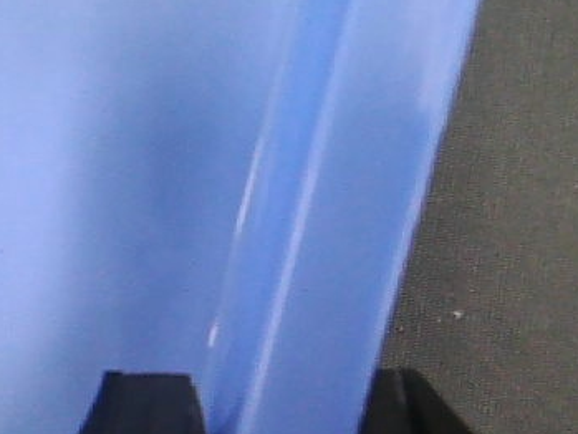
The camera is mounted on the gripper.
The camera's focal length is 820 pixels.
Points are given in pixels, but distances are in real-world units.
**How far do you reckon pixel [242, 360] is from pixel [139, 202]?**
around 0.048 metres

**Which one is deeper in the image, pixel [73, 28] or pixel [343, 141]?**
pixel [73, 28]

**Work out how far pixel [242, 360] is from the camera's viewpoint.**
around 0.106 metres

**Depth estimate for pixel [537, 332], please.**
around 0.305 metres

**I'd like the distance from the camera to pixel [474, 386].**
around 0.295 metres

**Tell me how far it is between pixel [537, 332] and pixel [58, 294].**
around 0.211 metres

